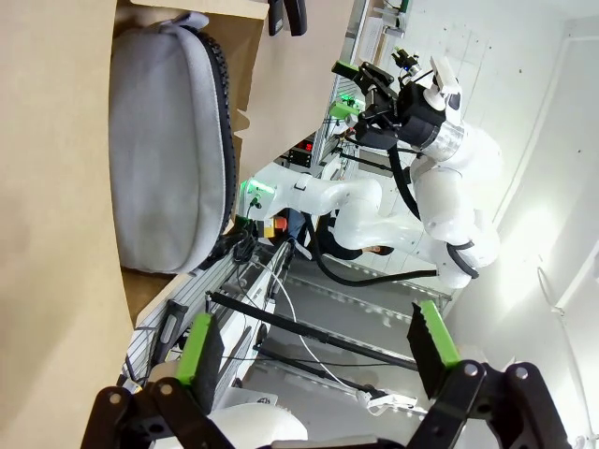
Operator: Need depth of the pencil case at (164, 140) from the camera.
Options: 5.0in | 8.6in | 14.8in
Robot: 8.6in
Operator: Camera-to-spot at (533, 61) range?
Options: 149.0in | 101.7in | 218.4in
Robot: 101.7in
Operator: Where along the depth axis is the spot at (405, 139), counting from the camera?
Options: 19.6in | 11.9in
Robot: 19.6in
Operator: What distance separates the spot at (552, 58) from the pencil case at (164, 140)?
Options: 154.1in | 257.2in
Robot: 154.1in
Operator: distance from camera to the spot at (291, 139)?
Options: 193.0in | 57.3in | 105.2in | 31.2in
Robot: 31.2in
Operator: The spot at (293, 79) from the spot at (547, 161), distance?
Options: 250.9in | 123.0in
Robot: 123.0in
Operator: Give the depth of the spot at (293, 79) relative to the camera.
Options: 40.6in | 16.0in | 25.5in | 64.8in
Robot: 25.5in
